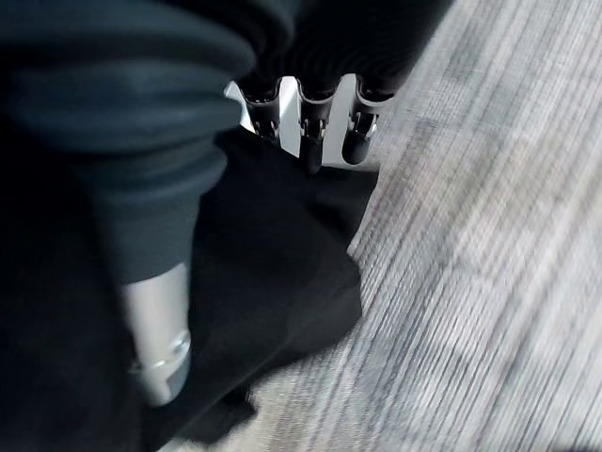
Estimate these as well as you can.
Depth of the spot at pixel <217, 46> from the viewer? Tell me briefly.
The distance between the lens and the spot at pixel <217, 46> is 2.0 inches.
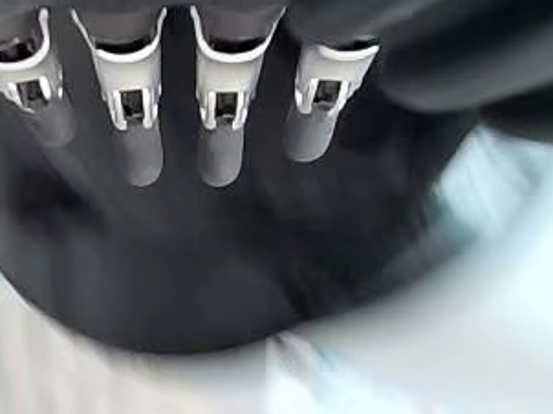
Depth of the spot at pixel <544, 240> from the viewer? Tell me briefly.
The distance between the lens and the spot at pixel <544, 240> is 9.5 inches.
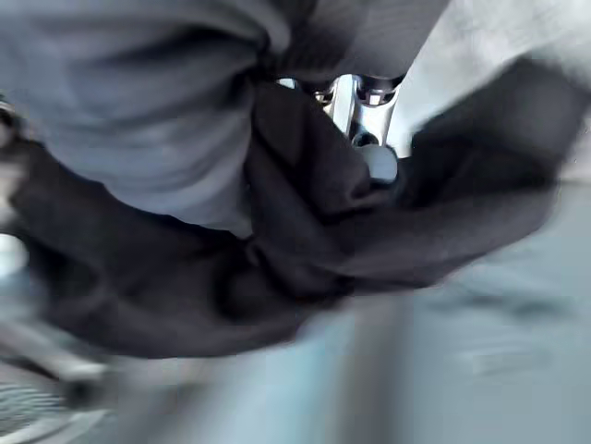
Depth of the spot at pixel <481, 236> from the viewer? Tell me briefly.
The distance between the lens and the spot at pixel <481, 236> is 2.6 inches.
